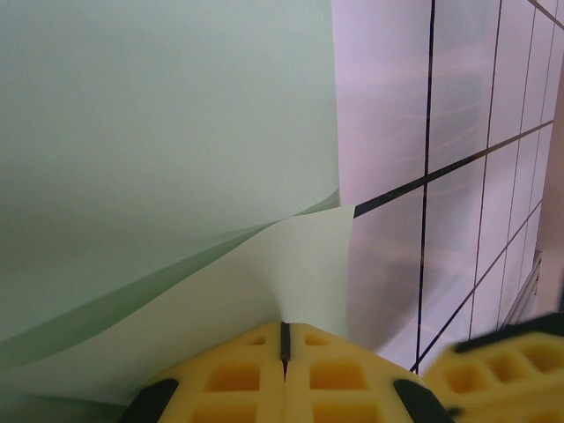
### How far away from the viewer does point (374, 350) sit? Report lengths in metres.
0.146 metres

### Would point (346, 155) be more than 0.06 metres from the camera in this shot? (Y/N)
Y

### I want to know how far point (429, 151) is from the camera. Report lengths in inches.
6.2 inches

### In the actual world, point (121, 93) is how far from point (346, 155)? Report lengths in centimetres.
7.0 centimetres

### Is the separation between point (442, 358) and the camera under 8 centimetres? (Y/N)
N

